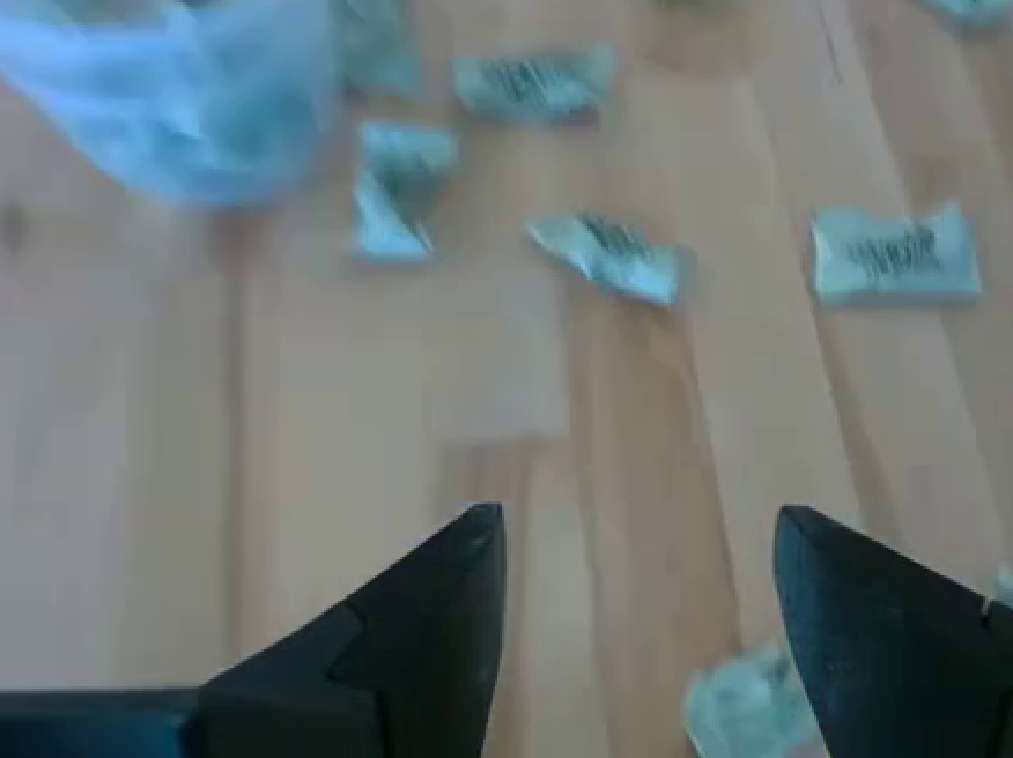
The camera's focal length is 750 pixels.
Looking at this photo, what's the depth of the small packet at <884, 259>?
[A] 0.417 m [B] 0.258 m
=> [B] 0.258 m
